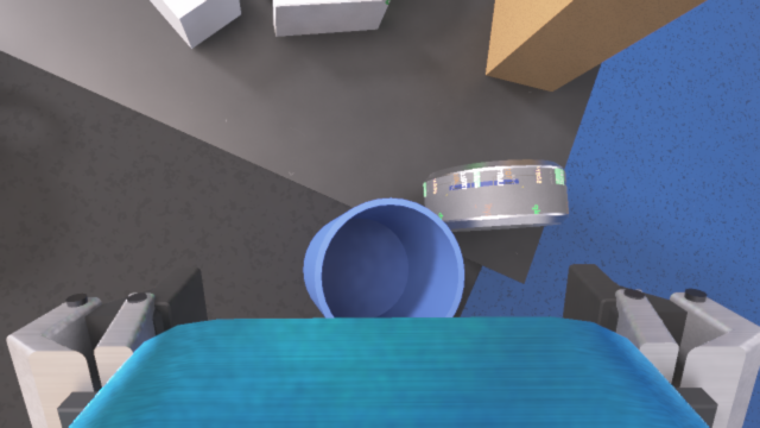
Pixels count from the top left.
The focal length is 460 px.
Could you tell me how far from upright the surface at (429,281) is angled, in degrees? 0
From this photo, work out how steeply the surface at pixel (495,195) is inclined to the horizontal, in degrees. 24
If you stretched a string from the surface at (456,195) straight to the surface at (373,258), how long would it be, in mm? 80
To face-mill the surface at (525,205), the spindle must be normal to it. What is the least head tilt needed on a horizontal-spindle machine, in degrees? 86
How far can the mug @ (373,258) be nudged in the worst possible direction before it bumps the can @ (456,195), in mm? 9
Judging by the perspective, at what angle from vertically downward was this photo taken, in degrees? 13
